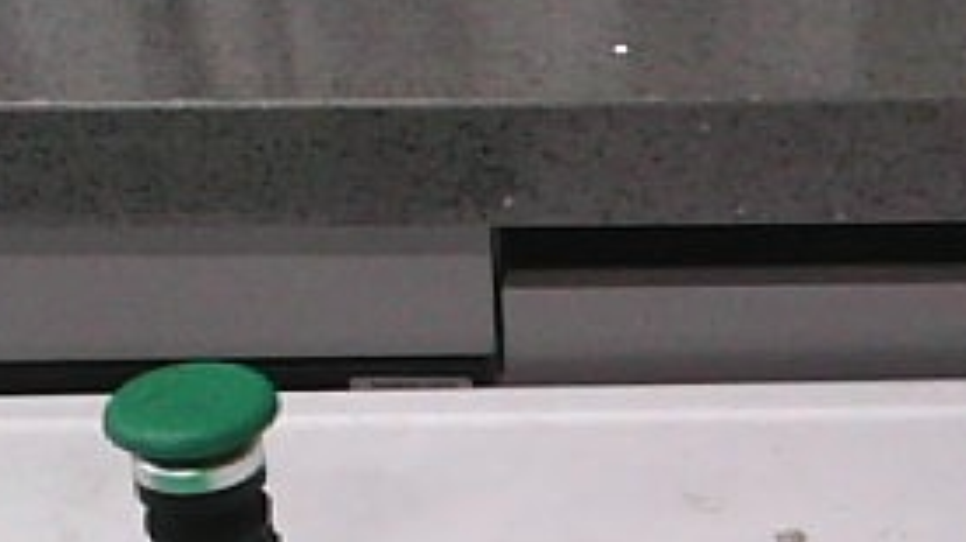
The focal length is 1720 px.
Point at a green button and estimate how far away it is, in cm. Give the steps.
Pixel: (190, 410)
Edges: (106, 416), (274, 416)
Span in pixels = 274 - 106 = 168 px
Actual span ≈ 3.7 cm
Depth = focal length * actual span / span in pixels = 1720 * 3.7 / 168 = 37.9 cm
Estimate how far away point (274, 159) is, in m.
0.512
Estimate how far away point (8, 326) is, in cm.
55.2
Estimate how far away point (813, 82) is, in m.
0.517
